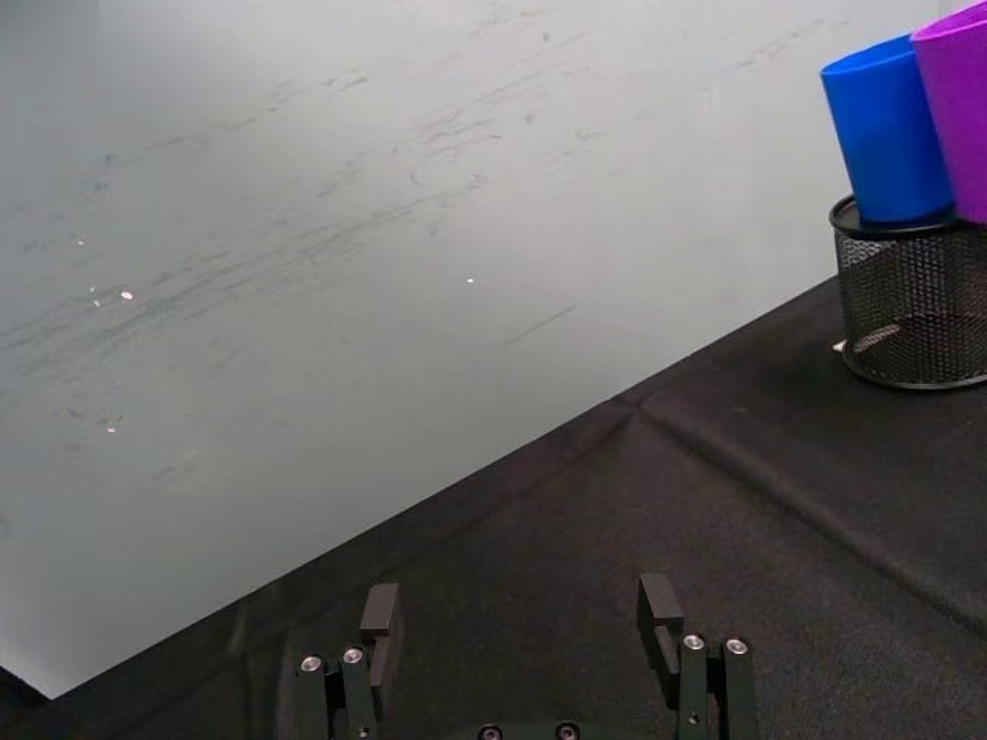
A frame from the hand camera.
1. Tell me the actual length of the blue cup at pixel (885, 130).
Approximately 0.091 m.
